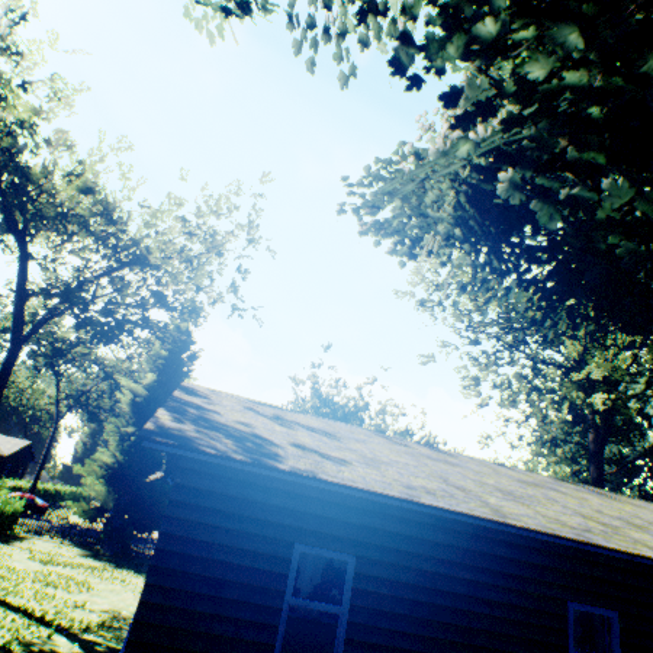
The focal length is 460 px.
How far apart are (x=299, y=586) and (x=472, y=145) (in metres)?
15.7

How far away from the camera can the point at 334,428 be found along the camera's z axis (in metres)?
11.9

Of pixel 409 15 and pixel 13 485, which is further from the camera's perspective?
pixel 13 485

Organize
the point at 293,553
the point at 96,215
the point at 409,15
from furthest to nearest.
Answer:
the point at 96,215
the point at 409,15
the point at 293,553

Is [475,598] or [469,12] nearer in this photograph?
[469,12]

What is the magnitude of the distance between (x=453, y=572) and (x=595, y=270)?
6.37 meters

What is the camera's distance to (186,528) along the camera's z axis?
6.97m

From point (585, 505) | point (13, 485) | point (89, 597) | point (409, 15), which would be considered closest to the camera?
point (409, 15)

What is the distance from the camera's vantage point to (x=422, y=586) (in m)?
7.74

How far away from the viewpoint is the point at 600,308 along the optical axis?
39.7 ft

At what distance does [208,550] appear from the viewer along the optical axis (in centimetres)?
696

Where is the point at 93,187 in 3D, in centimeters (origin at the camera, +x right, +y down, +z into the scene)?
(-1066, -630, 2058)

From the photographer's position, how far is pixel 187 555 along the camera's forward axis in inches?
270

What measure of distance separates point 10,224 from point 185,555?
742 inches

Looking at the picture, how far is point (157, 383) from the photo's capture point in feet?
97.2

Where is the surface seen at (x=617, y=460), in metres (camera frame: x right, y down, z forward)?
(15.39, 7.16, 25.66)

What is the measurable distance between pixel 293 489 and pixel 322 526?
0.74 m

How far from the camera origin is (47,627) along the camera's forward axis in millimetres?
12166

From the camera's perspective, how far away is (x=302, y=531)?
7456mm

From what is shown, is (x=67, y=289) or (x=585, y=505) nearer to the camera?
(x=585, y=505)

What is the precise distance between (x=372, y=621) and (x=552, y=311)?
943 cm

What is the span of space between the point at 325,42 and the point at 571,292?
8740mm

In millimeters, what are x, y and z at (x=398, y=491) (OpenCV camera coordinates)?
(1058, 2480, 7060)
